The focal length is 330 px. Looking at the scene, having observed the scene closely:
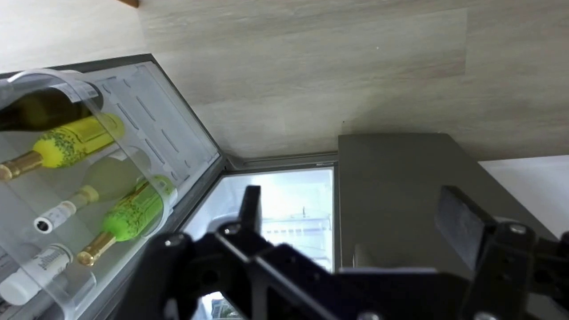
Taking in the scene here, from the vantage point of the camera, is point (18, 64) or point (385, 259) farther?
point (18, 64)

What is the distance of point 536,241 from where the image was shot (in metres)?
0.11

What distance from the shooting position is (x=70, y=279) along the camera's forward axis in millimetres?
536

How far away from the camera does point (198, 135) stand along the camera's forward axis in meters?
1.27

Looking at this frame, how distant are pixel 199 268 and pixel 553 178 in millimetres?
1427

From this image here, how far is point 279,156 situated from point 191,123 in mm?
412

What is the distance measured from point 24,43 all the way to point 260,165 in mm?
1151

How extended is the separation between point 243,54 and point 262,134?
340 mm

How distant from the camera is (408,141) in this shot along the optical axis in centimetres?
124.4

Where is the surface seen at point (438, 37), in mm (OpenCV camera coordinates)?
(559, -456, 1204)

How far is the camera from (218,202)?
125.3cm

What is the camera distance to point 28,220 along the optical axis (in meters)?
0.53

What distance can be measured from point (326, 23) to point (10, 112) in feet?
3.35

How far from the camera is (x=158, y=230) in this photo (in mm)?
738

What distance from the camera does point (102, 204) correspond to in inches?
25.40

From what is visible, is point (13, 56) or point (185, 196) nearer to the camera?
point (185, 196)

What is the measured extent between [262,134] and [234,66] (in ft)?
1.00

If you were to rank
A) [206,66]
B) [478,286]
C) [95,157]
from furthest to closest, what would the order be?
[206,66], [95,157], [478,286]

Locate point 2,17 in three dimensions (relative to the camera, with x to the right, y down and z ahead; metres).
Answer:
(-1.208, -0.612, 1.390)

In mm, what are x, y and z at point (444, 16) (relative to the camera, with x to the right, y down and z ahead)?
(569, -522, 1177)

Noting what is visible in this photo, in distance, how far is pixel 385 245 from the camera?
0.63 metres

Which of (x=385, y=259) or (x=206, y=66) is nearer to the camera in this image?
(x=385, y=259)

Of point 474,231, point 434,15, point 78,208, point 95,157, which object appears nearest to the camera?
point 474,231
